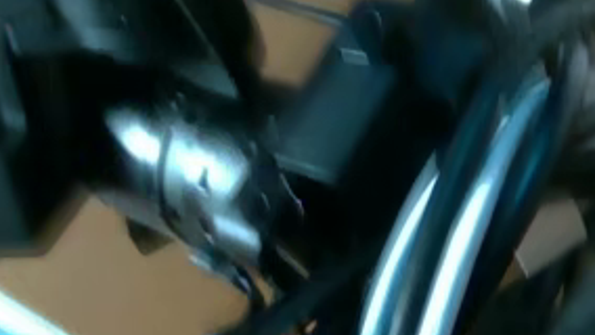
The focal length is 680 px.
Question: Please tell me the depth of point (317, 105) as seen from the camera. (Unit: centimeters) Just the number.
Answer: 14.0

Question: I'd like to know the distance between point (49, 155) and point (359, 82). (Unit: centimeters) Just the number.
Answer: 10.9

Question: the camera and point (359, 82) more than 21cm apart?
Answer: Nope

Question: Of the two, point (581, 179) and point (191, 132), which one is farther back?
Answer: point (191, 132)

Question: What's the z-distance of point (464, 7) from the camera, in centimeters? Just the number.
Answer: 16.7

